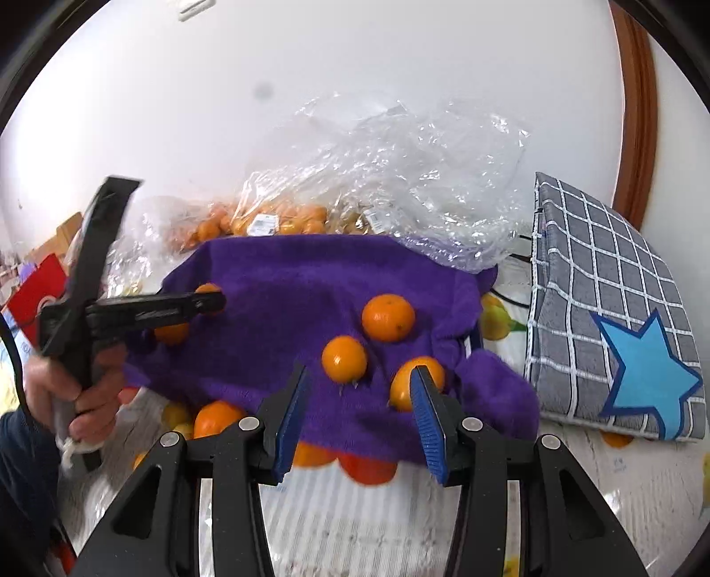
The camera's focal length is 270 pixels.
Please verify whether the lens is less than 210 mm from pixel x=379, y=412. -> Yes.
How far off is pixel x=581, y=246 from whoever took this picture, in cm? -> 23.0
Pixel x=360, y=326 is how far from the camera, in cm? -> 23.2
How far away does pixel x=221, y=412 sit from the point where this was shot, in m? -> 0.143
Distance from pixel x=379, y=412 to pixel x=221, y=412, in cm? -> 9.7
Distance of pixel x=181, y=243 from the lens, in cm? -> 36.8
